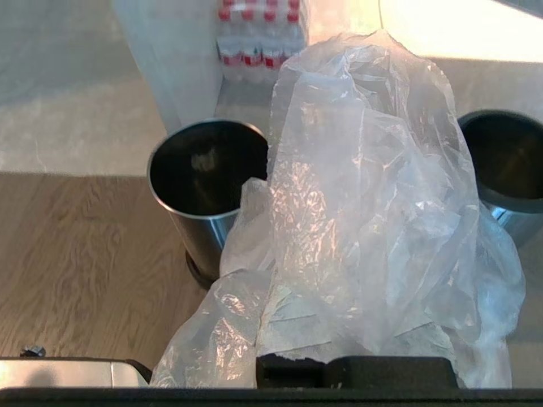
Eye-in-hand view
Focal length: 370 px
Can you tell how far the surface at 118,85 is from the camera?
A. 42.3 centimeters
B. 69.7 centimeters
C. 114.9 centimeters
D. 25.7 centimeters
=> C. 114.9 centimeters
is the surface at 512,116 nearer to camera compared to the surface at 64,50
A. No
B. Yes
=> B. Yes
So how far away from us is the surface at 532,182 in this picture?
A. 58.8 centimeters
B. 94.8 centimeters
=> A. 58.8 centimeters
